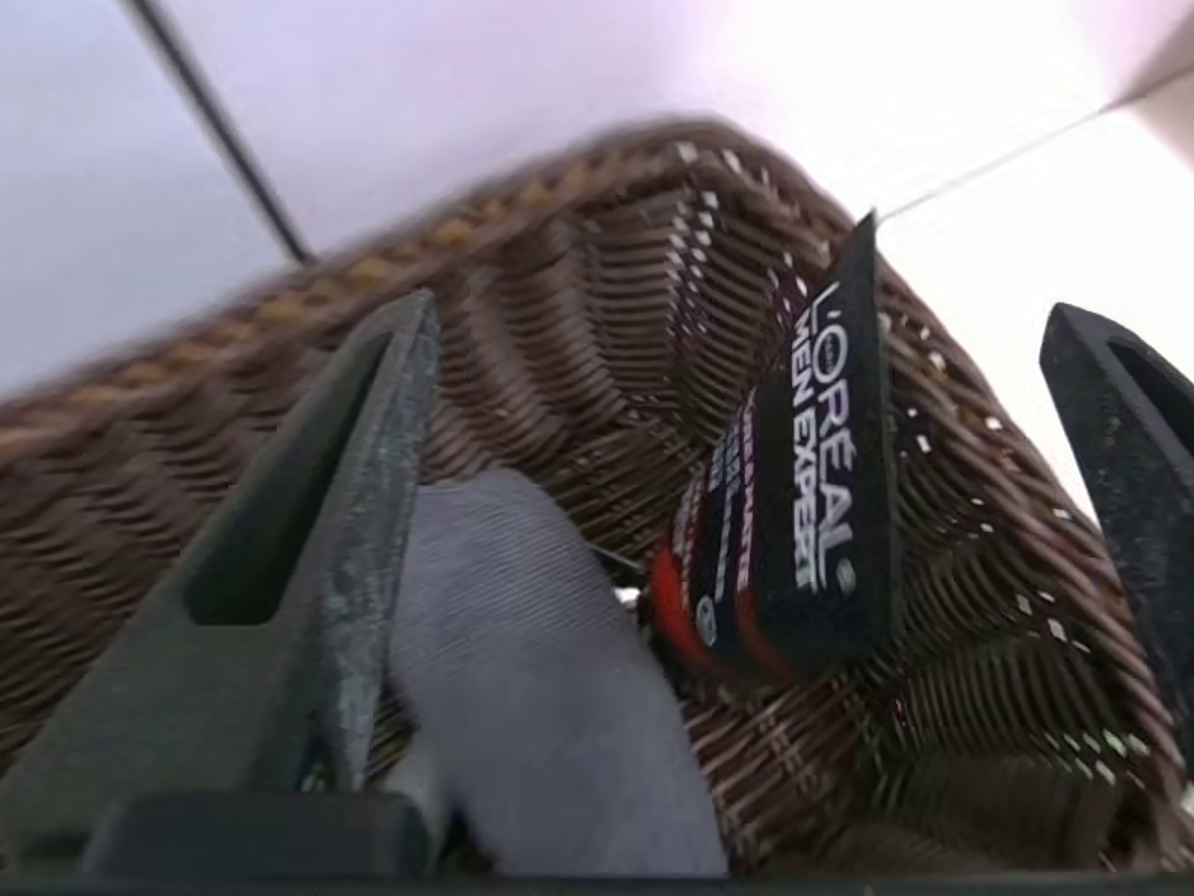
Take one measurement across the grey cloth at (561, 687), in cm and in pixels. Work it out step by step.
Actual span ≈ 5.1 cm
Edge pixels: (440, 756), (641, 642)
Span in pixels = √((641 − 440)² + (756 − 642)²) = 231 px
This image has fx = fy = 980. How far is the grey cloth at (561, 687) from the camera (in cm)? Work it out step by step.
Depth = focal length × actual span / span in pixels = 980 × 5.1 / 231 = 21.6 cm
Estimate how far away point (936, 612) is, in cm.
23.3
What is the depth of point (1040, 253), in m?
0.354
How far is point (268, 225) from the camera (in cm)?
21.3
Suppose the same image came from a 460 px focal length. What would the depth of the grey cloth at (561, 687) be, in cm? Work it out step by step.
Depth = focal length × actual span / span in pixels = 460 × 5.1 / 231 = 10.2 cm
